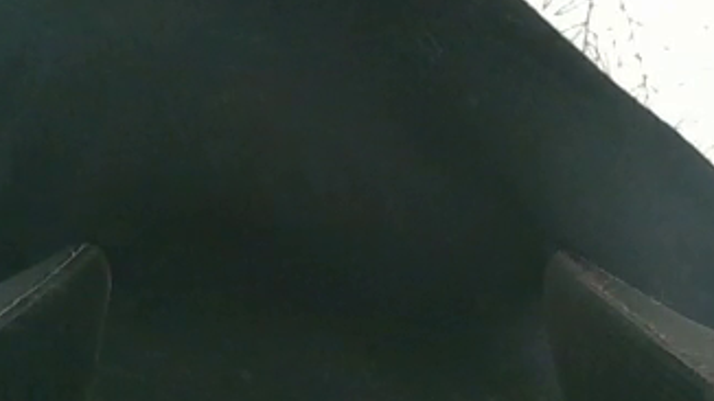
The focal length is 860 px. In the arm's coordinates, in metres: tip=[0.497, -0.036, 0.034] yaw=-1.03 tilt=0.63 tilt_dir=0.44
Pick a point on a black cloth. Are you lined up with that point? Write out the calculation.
Black cloth: pixel (180, 42)
Spot straight below the gripper: (314, 242)
Offset right in the picture ≈ -0.024 m
Offset up in the picture ≈ 0.038 m
Picture right, in the arm's axes = (cos(yaw), sin(yaw)) = (cos(-1.03), sin(-1.03)) = (0.515, -0.857)
Picture up, in the arm's axes = (-sin(yaw), cos(yaw)) = (0.857, 0.515)
Move = offset right × picture right + offset up × picture up = -0.024 × (0.515, -0.857) + 0.038 × (0.857, 0.515) = (0.020, 0.040) m
Goal = tip + move = (0.497, -0.036) + (0.020, 0.040) = (0.517, 0.004) m
Length of the move = √(0.020² + 0.040²) = 0.045 m
Lined up (within 0.02 m)? 0.045 ≥ 0.02, so no
